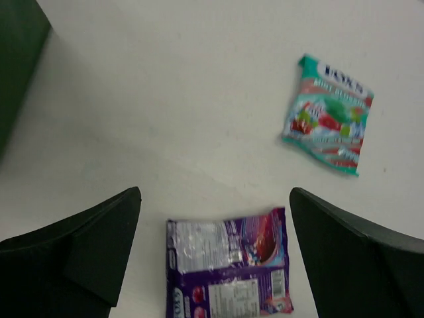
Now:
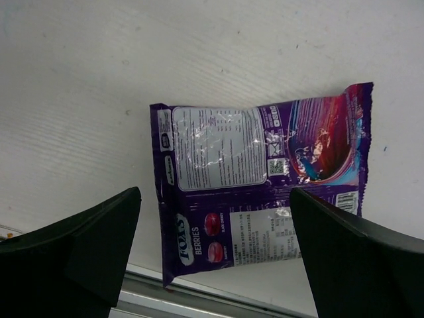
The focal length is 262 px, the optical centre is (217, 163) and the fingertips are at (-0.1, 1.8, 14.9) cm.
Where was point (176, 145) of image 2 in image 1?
[177, 244]
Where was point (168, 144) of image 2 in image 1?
[172, 243]
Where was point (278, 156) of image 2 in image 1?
[236, 249]
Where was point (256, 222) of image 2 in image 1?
[224, 292]
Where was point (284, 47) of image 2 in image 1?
[237, 186]
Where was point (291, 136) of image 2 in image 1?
[242, 238]
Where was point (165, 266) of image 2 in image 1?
out of view
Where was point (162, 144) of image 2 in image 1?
[169, 243]
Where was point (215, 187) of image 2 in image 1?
[200, 269]
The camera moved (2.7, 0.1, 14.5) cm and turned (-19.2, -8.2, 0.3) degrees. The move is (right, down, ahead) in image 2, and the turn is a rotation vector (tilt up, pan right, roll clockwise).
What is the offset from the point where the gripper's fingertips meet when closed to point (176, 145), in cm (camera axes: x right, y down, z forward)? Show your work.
Same point in image 1: (177, 244)
Lens distortion: small
Corrected for the turn = (177, 244) rotated by (19.2, 8.2, -0.3) degrees = (216, 153)
Shift in x = 216 - 176 = 40 px
Pixels from centre = 216 - 217 = -1 px
Depth = (focal length · move right - pixels from centre · move ahead) / shift = (262 · 2.7 - (-1) · 14.5) / 40 = (707.4 - (-14.5)) / 40 = 721.9 / 40 = 18.0 cm
Right of the camera = (x - centre x) · depth / focal length = (176 - 217) · 18.0 / 262 = -2.8 cm
Down from the camera = (y - centre y) · depth / focal length = (145 - 163) · 18.0 / 262 = -1.2 cm
From the fingertips = (right, down, depth) - fingertips = (-2.8, -1.2, 18.0) - (-0.1, 1.8, 14.9) = (-2.7, -3.0, 3.1) cm
Between the fingers? no
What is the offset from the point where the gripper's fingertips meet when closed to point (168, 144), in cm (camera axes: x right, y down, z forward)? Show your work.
Same point in image 1: (172, 243)
Lens distortion: small
Corrected for the turn = (172, 243) rotated by (19.2, 8.2, -0.3) degrees = (212, 152)
Shift in x = 212 - 168 = 44 px
Pixels from centre = 212 - 217 = -5 px
Depth = (focal length · move right - pixels from centre · move ahead) / shift = (262 · 2.7 - (-5) · 14.5) / 44 = (707.4 - (-72.5)) / 44 = 779.9 / 44 = 17.7 cm
Right of the camera = (x - centre x) · depth / focal length = (168 - 217) · 17.7 / 262 = -3.3 cm
Down from the camera = (y - centre y) · depth / focal length = (144 - 163) · 17.7 / 262 = -1.3 cm
From the fingertips = (right, down, depth) - fingertips = (-3.3, -1.3, 17.7) - (-0.1, 1.8, 14.9) = (-3.2, -3.1, 2.8) cm
Between the fingers? no
